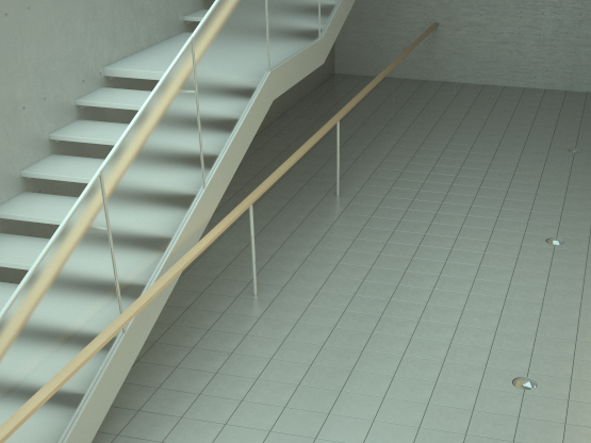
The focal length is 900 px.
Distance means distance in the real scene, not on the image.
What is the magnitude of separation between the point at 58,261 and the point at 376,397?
243cm

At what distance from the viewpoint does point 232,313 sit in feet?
25.4

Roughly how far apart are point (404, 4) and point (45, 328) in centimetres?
1144

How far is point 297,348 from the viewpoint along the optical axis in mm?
7124

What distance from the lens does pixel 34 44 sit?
778cm

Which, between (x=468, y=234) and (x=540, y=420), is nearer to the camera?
(x=540, y=420)

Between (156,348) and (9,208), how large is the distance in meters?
1.50

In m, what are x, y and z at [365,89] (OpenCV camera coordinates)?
(0.83, -1.46, 11.25)

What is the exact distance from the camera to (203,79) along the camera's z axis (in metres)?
7.03

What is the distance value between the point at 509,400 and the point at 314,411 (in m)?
1.41

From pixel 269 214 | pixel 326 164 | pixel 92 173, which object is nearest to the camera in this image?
pixel 92 173

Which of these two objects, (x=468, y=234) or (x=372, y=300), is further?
(x=468, y=234)

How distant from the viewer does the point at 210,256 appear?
29.2ft

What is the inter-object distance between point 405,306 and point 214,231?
71.4 inches

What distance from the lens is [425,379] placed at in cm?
663

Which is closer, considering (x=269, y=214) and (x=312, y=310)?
(x=312, y=310)

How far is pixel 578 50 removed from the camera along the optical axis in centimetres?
1479

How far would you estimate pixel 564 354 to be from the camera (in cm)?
697

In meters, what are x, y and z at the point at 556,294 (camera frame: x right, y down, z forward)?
(2.30, 0.62, 8.00)

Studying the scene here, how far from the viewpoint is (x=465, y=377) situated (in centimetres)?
665

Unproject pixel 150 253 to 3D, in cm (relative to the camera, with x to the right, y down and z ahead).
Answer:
(-97, 23, 633)

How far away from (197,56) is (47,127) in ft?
5.73

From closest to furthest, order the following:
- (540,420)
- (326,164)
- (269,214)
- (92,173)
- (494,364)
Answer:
(540,420), (494,364), (92,173), (269,214), (326,164)
